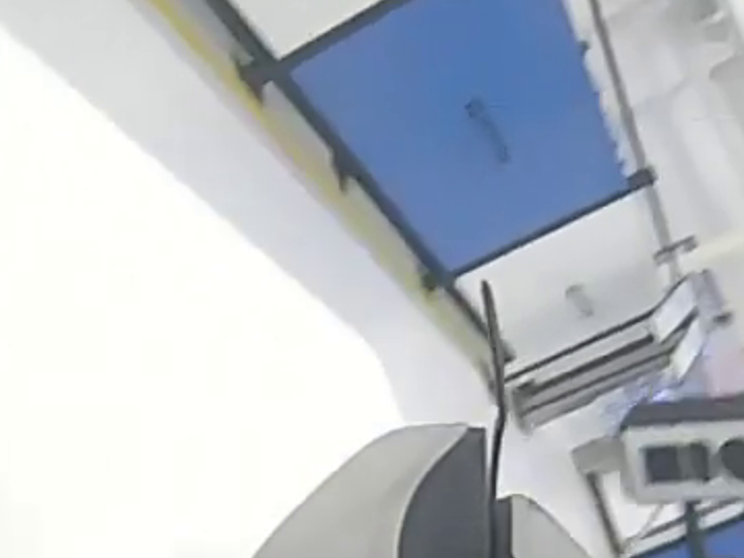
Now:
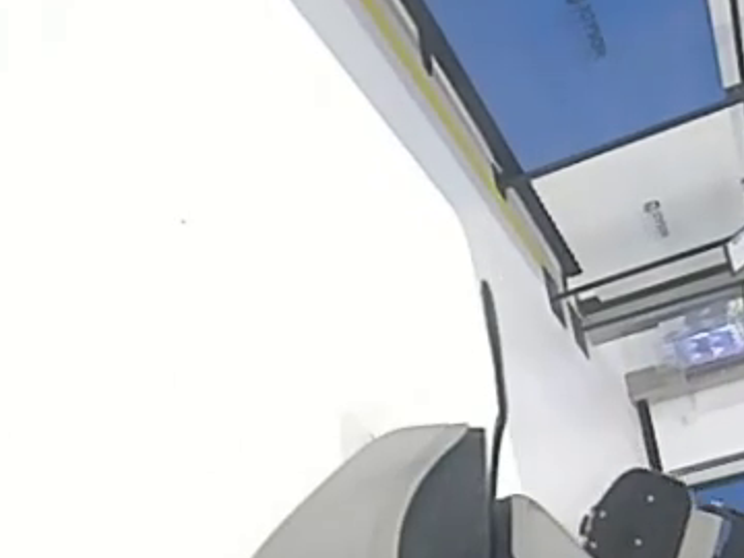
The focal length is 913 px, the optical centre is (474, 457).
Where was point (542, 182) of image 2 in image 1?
[466, 280]
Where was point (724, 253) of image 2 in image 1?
[648, 326]
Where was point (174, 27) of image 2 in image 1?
[81, 254]
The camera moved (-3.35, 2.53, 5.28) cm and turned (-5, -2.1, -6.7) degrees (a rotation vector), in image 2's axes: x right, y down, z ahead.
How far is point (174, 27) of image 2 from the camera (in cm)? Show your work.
Same point in image 1: (81, 254)
Lens distortion: small
Corrected for the turn = (81, 254) rotated by (5, 2.1, 6.7) degrees = (142, 129)
Shift in y = 129 - 27 = 102 px
Pixels from centre = 129 - 457 = -328 px
Depth = (focal length × move down - pixels from centre × move ahead) / shift = (913 × 2.53 - (-328) × 5.28) / 102 = (2309.89 - (-1731.84)) / 102 = 4041.73 / 102 = 39.6 cm
